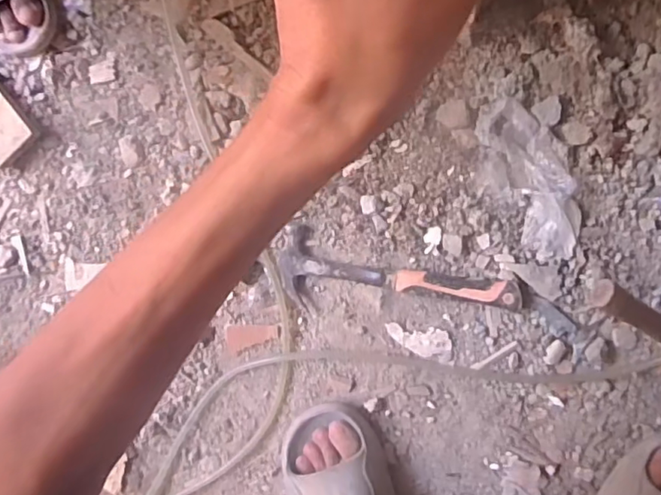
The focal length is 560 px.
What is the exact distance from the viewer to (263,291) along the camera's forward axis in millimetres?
728

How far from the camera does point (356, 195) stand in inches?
27.13

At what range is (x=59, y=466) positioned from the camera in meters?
0.267

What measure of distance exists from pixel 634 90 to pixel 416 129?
0.823 ft

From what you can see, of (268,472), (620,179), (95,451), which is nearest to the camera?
(95,451)

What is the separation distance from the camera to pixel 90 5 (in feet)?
2.494

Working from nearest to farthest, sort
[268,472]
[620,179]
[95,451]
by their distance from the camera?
[95,451], [620,179], [268,472]

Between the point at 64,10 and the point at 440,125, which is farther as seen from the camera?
the point at 64,10

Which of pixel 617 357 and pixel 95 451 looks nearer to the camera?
pixel 95 451

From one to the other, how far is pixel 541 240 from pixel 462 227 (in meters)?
0.094

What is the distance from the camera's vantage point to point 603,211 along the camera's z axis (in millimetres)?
644

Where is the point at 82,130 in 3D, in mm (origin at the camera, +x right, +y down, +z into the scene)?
(-325, -153, 782)

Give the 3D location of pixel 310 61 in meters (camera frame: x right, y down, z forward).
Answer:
(-0.005, -0.058, 0.180)

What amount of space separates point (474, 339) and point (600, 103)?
310 millimetres

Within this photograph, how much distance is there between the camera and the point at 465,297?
0.645 meters

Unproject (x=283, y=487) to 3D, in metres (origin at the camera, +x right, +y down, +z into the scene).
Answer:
(-0.059, 0.313, 0.717)

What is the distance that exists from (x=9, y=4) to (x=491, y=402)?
30.54 inches

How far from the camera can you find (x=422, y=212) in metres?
0.669

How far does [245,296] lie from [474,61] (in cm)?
40.3

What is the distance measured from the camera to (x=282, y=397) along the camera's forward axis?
725mm

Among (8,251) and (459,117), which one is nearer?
(459,117)

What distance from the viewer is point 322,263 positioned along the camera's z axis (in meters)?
0.700

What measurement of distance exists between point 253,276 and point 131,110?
10.62 inches
